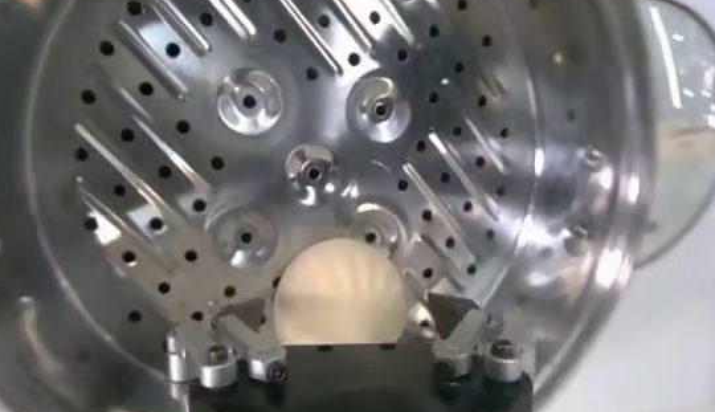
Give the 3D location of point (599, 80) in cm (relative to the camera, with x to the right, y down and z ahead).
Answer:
(12.4, -6.5, 23.1)

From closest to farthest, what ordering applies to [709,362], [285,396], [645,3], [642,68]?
[285,396] → [642,68] → [645,3] → [709,362]

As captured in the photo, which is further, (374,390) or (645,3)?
(645,3)

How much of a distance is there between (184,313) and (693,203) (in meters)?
0.559

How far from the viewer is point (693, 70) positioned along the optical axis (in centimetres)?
48.7

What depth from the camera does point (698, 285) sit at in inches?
21.41

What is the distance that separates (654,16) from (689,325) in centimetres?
36.4

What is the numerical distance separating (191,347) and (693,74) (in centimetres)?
57.2

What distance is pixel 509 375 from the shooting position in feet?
0.484

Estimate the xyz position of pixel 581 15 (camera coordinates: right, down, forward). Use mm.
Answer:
(111, -95, 222)

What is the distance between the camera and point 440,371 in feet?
0.491

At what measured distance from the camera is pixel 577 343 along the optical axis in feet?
0.716

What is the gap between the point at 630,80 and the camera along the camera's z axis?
21.5 cm

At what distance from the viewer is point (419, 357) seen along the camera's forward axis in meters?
0.157

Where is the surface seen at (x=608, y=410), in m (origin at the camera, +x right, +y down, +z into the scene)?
(0.301, 0.246, 0.536)

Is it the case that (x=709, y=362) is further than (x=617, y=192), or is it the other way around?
(x=709, y=362)

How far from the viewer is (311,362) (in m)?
0.154

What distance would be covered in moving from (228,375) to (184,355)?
0.84 inches

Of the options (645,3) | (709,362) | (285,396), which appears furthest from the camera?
(709,362)

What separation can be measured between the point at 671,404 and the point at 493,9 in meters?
0.569

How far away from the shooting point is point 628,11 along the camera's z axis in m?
0.203

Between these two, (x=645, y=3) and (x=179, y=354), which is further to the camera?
(x=645, y=3)

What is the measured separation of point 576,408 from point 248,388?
0.514 metres
